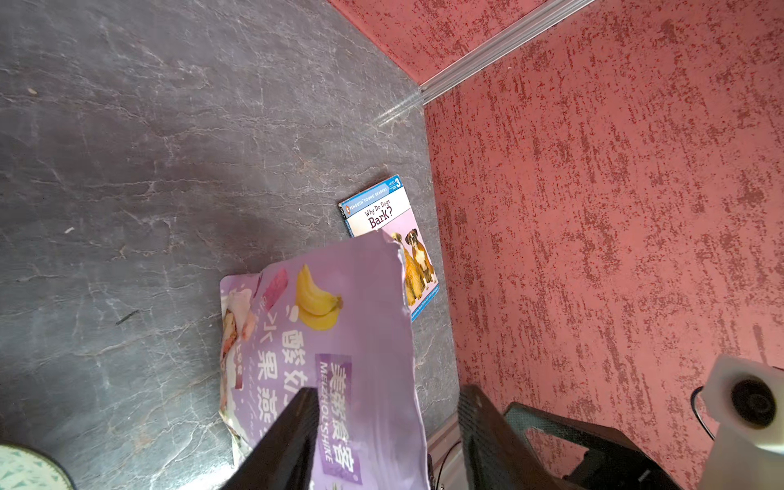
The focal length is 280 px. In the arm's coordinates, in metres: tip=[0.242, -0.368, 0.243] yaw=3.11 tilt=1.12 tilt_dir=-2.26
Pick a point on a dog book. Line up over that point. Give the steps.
Dog book: at (379, 208)
Going straight down, the gripper lands at: (175, 365)
Gap right in the picture ~ 0.238 m
Gap up in the picture ~ 0.216 m
Picture right, in the arm's axes = (cos(yaw), sin(yaw)) = (cos(3.11), sin(3.11)) = (-1.000, 0.032)
Picture up, in the arm's axes = (-sin(yaw), cos(yaw)) = (-0.032, -1.000)
Move = gap right * picture right + gap up * picture up = 0.238 * (-1.000, 0.032) + 0.216 * (-0.032, -1.000) = (-0.245, -0.208) m
New position = tip + move = (0.242, -0.368) + (-0.245, -0.208) = (-0.003, -0.576) m
Distance to move = sqrt((-0.245)**2 + (-0.208)**2) = 0.321 m
Lined up to begin with (within 0.02 m)? 0.321 >= 0.02, so no
